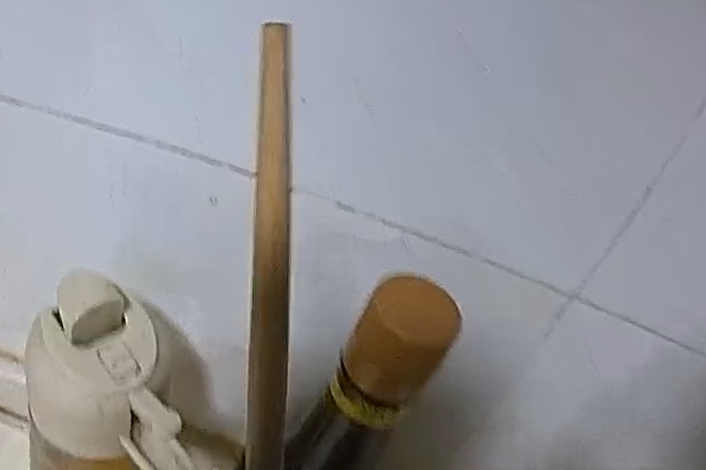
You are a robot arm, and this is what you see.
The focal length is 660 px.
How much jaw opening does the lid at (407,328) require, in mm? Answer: 31 mm
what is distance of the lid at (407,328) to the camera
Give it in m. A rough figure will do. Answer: 0.21 m
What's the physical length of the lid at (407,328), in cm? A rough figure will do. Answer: 5 cm
